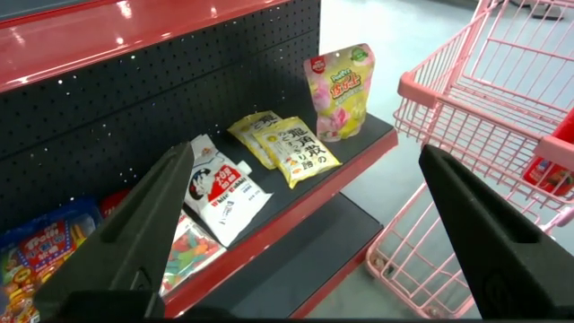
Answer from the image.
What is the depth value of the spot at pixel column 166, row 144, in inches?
26.2 inches
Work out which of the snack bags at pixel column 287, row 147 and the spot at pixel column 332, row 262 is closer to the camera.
the snack bags at pixel column 287, row 147
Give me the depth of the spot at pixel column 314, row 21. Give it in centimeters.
76.4 centimeters
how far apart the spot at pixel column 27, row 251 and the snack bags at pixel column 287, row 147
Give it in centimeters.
50.6 centimeters
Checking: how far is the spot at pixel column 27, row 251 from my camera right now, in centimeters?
49.4 centimeters
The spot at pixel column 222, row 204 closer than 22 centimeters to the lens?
no
